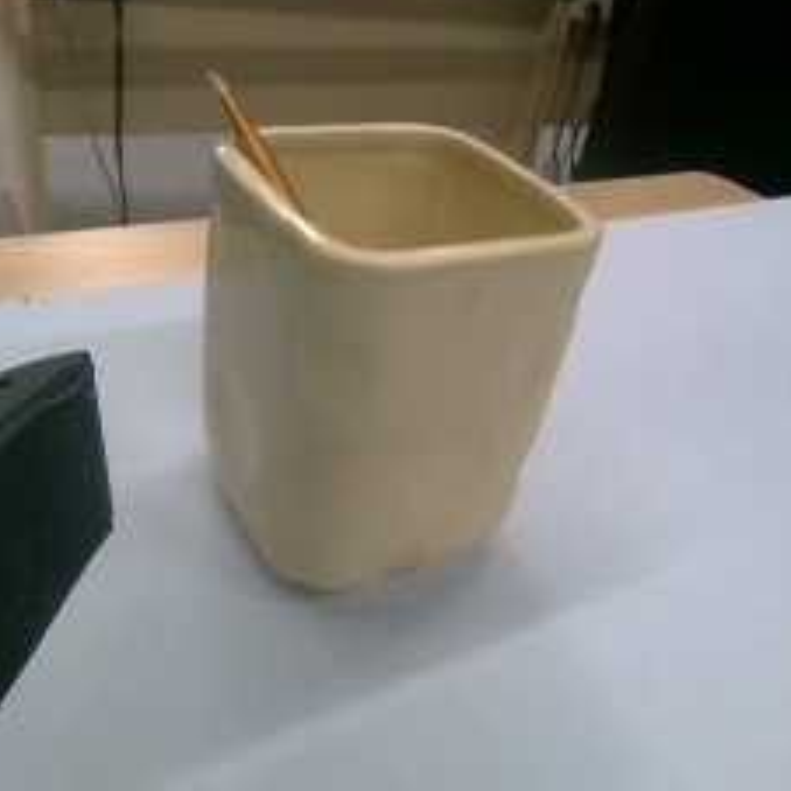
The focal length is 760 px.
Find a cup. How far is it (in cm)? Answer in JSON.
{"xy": [386, 344], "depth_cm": 16.6}
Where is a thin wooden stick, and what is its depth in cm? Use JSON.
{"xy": [257, 145], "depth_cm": 19.1}
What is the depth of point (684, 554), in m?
0.258
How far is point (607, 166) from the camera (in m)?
1.537
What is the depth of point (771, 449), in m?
0.315
